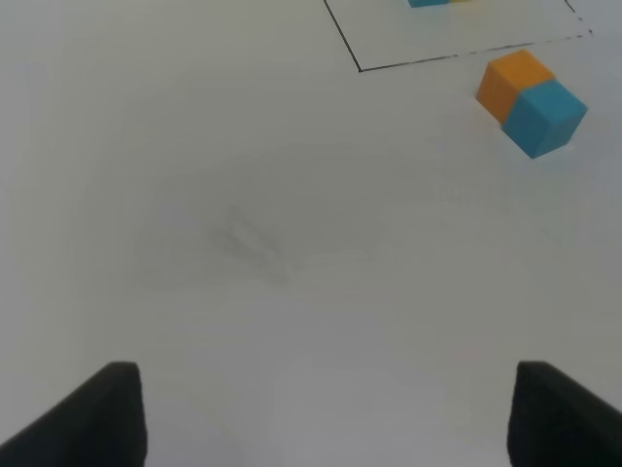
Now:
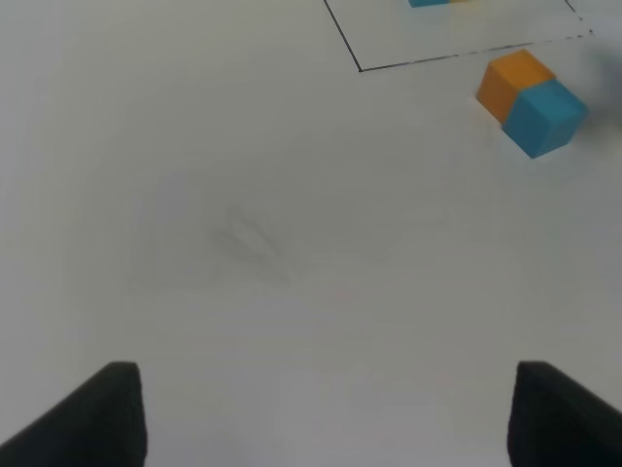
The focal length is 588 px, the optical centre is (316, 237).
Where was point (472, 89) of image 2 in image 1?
[472, 90]
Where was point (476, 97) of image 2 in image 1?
[476, 98]
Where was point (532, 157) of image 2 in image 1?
[532, 157]
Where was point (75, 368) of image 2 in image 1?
[74, 368]
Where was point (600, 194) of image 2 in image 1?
[599, 194]
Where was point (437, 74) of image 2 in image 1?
[437, 74]
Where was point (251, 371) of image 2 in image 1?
[251, 371]
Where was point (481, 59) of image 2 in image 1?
[481, 60]
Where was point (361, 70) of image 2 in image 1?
[360, 70]
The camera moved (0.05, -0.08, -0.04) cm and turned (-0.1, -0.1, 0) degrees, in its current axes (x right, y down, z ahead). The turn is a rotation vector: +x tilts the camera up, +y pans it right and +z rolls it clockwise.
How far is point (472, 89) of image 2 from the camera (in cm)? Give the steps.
In image 1: (472, 90)
Lens distortion: small
Corrected for the turn = (472, 90) rotated by (0.1, 0.1, 0) degrees = (473, 89)
Shift in x = 473 − 472 = 1 px, too small to triangulate
Depth by eye ≈ 51.4 cm
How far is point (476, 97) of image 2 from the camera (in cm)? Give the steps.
In image 1: (476, 98)
Lens distortion: small
Corrected for the turn = (476, 98) rotated by (0.1, 0.1, 0) degrees = (477, 97)
Shift in x = 477 − 476 = 1 px, too small to triangulate
Depth by eye ≈ 50.8 cm
